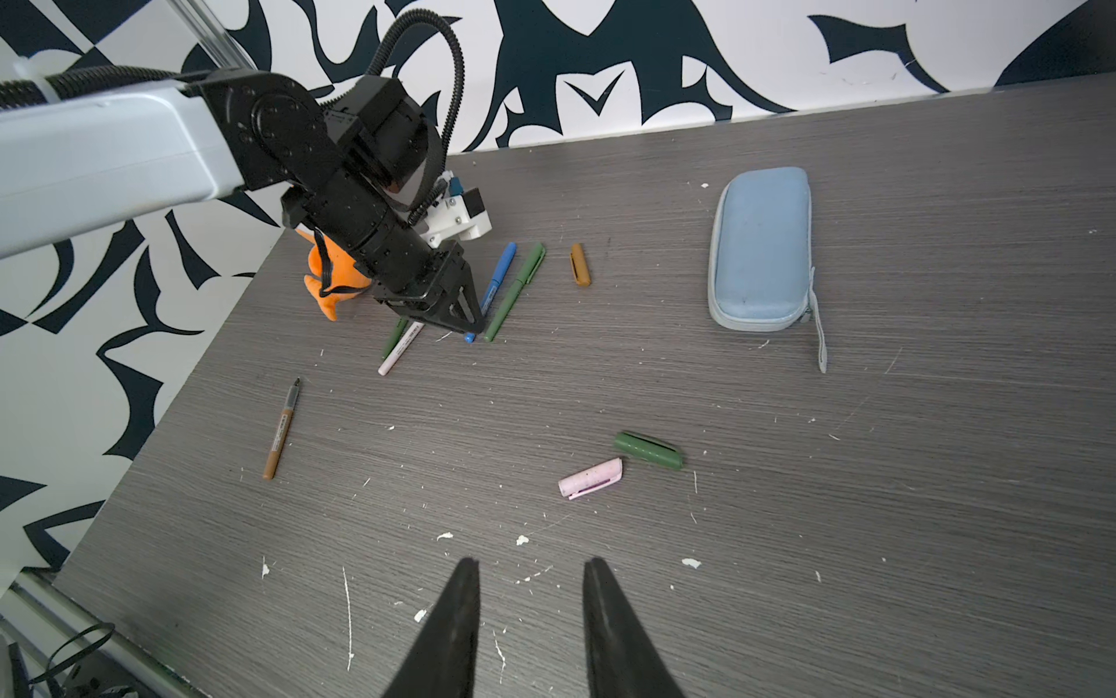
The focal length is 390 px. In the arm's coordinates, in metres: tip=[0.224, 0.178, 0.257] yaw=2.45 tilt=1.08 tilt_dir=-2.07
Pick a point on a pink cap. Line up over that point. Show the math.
Pink cap: at (590, 476)
Going straight down, the gripper lands at: (642, 607)
Error right in the image ≈ -0.028 m
Error up in the image ≈ 0.091 m
Image right, in the arm's axes = (cos(yaw), sin(yaw)) = (cos(2.45), sin(2.45)) = (-0.770, 0.638)
Image up, in the arm's axes = (-sin(yaw), cos(yaw)) = (-0.638, -0.770)
Move = error right × image right + error up × image up = -0.028 × (-0.770, 0.638) + 0.091 × (-0.638, -0.770) = (-0.036, -0.088) m
New position = tip + move = (0.224, 0.178) + (-0.036, -0.088) = (0.188, 0.090) m
Length of the move = √((-0.036)² + (-0.088)²) = 0.095 m
Lined up before the move (within 0.02 m)? 0.095 ≥ 0.02, so no
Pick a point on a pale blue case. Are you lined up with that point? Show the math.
Pale blue case: at (762, 247)
Going straight down, the gripper lands at: (642, 607)
Error right in the image ≈ 0.155 m
Error up in the image ≈ 0.261 m
Image right, in the arm's axes = (cos(yaw), sin(yaw)) = (cos(2.45), sin(2.45)) = (-0.770, 0.638)
Image up, in the arm's axes = (-sin(yaw), cos(yaw)) = (-0.638, -0.770)
Move = error right × image right + error up × image up = 0.155 × (-0.770, 0.638) + 0.261 × (-0.638, -0.770) = (-0.286, -0.102) m
New position = tip + move = (0.224, 0.178) + (-0.286, -0.102) = (-0.062, 0.076) m
Length of the move = √((-0.286)² + (-0.102)²) = 0.304 m
Lined up (within 0.02 m)? 0.304 ≥ 0.02, so no
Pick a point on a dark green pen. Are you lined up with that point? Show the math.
Dark green pen: at (393, 338)
Going straight down, the gripper lands at: (642, 607)
Error right in the image ≈ -0.264 m
Error up in the image ≈ 0.278 m
Image right, in the arm's axes = (cos(yaw), sin(yaw)) = (cos(2.45), sin(2.45)) = (-0.770, 0.638)
Image up, in the arm's axes = (-sin(yaw), cos(yaw)) = (-0.638, -0.770)
Move = error right × image right + error up × image up = -0.264 × (-0.770, 0.638) + 0.278 × (-0.638, -0.770) = (0.026, -0.382) m
New position = tip + move = (0.224, 0.178) + (0.026, -0.382) = (0.250, -0.204) m
Length of the move = √(0.026² + (-0.382)²) = 0.383 m
Lined up (within 0.02 m)? 0.383 ≥ 0.02, so no
